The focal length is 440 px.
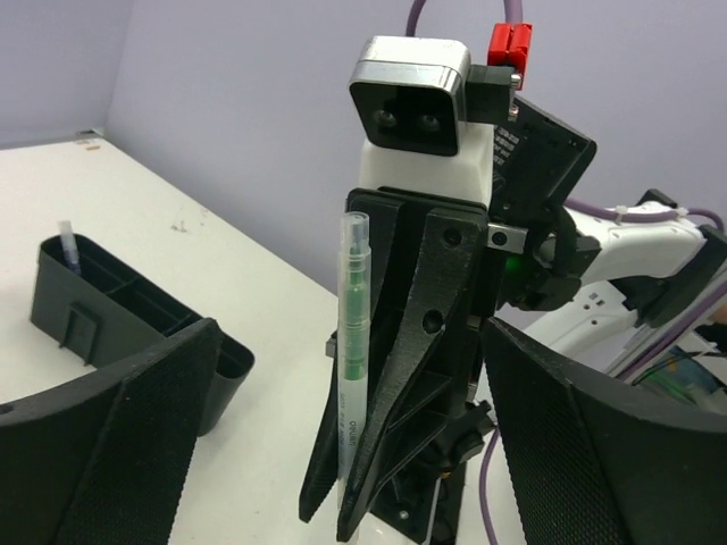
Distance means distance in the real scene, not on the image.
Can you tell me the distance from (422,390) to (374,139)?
10.7cm

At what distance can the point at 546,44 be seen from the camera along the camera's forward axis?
62.0 cm

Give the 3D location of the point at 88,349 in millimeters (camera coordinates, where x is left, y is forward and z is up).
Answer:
(291, 451, -75)

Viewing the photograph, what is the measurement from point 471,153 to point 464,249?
4.1 cm

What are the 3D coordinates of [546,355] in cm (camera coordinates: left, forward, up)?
(-4.3, 10.8, -2.0)

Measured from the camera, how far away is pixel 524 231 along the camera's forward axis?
0.18 m

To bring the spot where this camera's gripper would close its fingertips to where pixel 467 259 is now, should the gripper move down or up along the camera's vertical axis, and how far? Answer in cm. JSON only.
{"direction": "up", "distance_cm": 3.1}

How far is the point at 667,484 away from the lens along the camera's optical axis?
0.06 metres

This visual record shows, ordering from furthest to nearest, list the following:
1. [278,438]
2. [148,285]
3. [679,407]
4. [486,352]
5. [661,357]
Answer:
[661,357] → [278,438] → [148,285] → [486,352] → [679,407]

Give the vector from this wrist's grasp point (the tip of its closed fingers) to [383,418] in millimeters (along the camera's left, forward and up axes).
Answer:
(-13, 11, -27)

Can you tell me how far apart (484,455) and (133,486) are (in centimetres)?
59.7

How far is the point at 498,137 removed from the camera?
0.759 ft

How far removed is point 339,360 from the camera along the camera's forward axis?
143 millimetres

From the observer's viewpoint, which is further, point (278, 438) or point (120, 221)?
point (120, 221)

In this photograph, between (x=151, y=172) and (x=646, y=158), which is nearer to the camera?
(x=646, y=158)

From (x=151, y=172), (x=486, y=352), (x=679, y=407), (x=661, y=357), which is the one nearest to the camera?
(x=679, y=407)

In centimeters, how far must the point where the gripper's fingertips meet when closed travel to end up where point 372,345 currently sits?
3.0

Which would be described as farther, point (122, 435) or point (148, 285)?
point (148, 285)

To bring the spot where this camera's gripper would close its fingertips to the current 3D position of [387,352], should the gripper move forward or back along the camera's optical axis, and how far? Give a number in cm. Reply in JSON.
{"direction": "forward", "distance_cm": 2.9}

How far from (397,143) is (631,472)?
0.483 ft

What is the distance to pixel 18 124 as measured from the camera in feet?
2.32

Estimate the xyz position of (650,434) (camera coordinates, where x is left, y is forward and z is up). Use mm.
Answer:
(-40, 63, -23)

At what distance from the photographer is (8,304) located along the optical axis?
0.47 metres

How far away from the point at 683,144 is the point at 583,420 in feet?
2.29

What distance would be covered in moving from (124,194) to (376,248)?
2.265 ft

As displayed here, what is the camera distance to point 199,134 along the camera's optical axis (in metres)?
0.82

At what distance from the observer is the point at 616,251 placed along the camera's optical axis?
0.36 meters
